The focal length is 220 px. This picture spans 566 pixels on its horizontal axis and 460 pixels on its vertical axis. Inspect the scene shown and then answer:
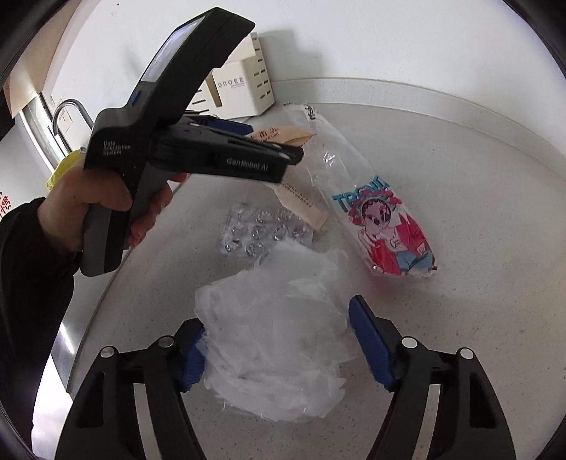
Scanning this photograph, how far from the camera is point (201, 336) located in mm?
83

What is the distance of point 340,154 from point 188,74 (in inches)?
5.90

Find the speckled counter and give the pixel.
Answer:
[478,198]

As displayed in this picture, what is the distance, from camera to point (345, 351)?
0.353ft

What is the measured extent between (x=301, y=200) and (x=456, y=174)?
0.189 meters

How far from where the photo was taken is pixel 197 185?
246 millimetres

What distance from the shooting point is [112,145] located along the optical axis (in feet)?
0.234

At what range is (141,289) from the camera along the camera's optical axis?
167mm

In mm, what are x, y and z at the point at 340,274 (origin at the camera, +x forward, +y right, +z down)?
(141, 36, 19)

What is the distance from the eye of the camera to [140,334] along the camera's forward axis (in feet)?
0.459

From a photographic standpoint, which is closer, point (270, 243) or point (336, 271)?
point (336, 271)

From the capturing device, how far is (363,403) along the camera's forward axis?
0.092 m

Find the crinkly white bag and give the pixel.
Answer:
[276,340]

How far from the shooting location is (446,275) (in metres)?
0.124

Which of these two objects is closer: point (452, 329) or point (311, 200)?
point (452, 329)

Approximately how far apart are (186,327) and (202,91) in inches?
16.70

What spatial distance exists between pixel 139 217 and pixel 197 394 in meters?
0.131

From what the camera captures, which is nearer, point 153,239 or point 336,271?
point 336,271

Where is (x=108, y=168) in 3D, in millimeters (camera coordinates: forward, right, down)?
(77, -89, -39)
